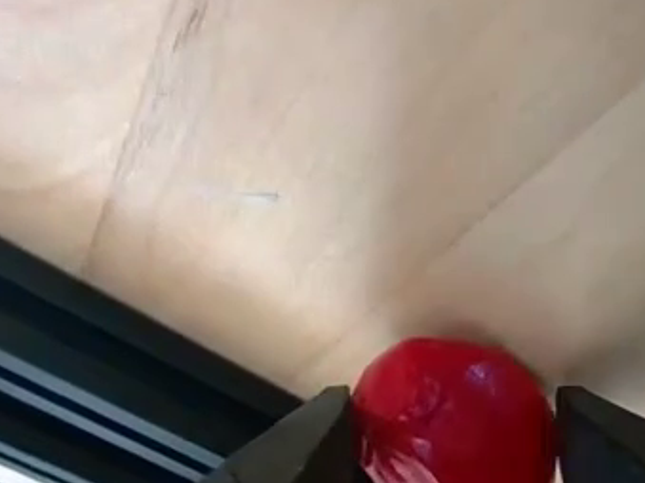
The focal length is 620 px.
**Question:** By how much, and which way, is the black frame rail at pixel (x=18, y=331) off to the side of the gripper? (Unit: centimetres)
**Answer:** 8.2 centimetres left

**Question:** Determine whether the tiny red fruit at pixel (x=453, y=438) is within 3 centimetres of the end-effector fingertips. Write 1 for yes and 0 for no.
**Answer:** 1

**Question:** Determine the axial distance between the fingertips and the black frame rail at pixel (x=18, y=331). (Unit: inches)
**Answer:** approx. 0.4 inches

